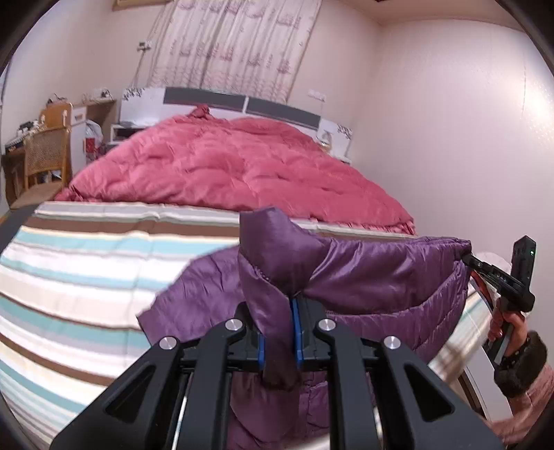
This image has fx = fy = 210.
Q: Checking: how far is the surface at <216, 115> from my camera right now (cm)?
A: Roughly 198.8 cm
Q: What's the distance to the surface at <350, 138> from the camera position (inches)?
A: Roughly 99.8 in
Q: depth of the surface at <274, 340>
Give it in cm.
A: Roughly 8.1 cm
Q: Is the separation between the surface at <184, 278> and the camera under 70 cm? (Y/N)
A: Y
